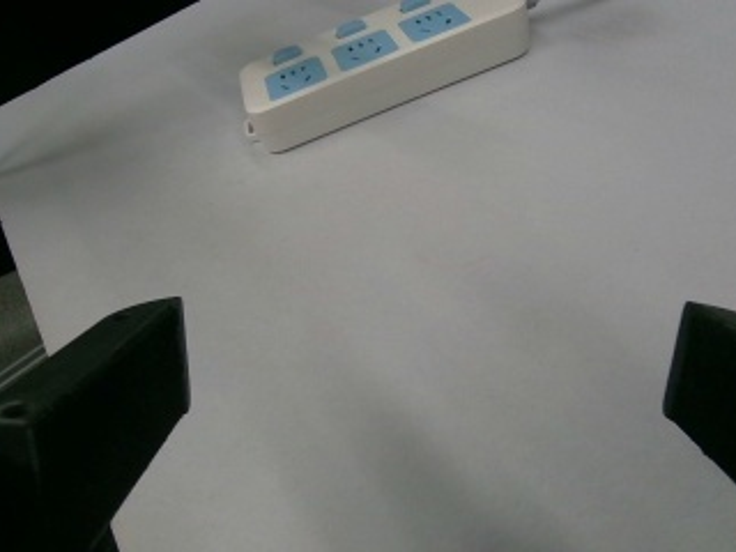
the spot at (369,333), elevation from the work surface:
0 cm
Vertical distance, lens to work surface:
15 cm
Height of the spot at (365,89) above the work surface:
2 cm
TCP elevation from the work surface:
6 cm
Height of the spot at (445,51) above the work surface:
2 cm
